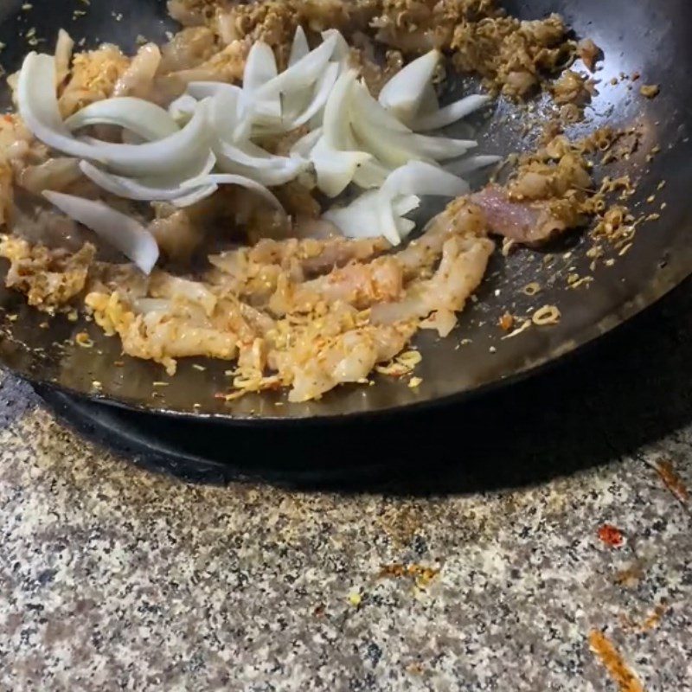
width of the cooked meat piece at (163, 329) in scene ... 2.3 centimetres
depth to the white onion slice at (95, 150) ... 55.3 centimetres
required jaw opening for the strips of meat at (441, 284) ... 1.6 centimetres
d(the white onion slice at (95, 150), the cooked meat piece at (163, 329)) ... 10.2 centimetres
